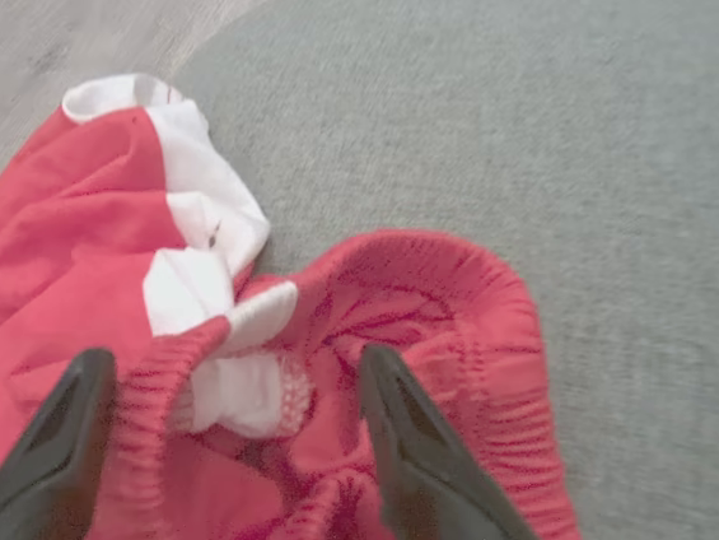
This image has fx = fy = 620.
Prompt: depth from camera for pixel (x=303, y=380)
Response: Roughly 13.7 cm

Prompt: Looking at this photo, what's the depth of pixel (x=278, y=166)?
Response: Roughly 19.9 cm

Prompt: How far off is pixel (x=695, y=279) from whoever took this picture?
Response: Roughly 15.6 cm

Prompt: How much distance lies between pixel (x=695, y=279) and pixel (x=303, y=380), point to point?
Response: Roughly 9.1 cm

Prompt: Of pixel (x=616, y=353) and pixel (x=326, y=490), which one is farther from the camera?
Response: Pixel (x=616, y=353)

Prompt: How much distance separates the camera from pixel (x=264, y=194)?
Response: Roughly 19.2 cm

